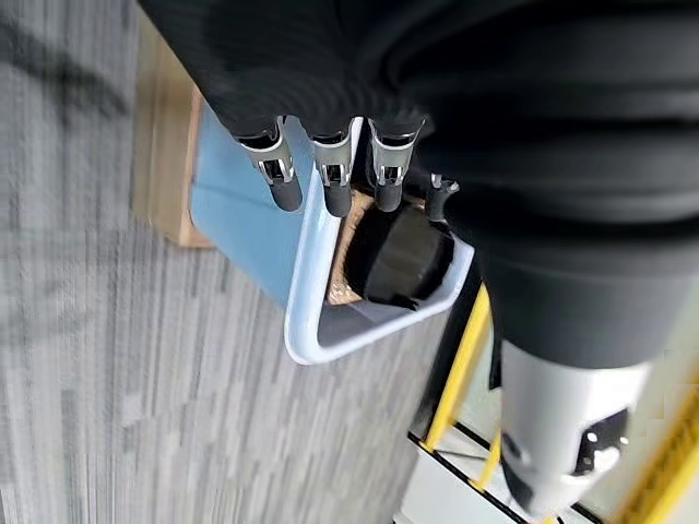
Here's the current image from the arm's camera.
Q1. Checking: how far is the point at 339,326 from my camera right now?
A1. Roughly 34 centimeters.

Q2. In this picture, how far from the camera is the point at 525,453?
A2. Roughly 8 centimeters.

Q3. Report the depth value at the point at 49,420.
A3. Roughly 50 centimeters.

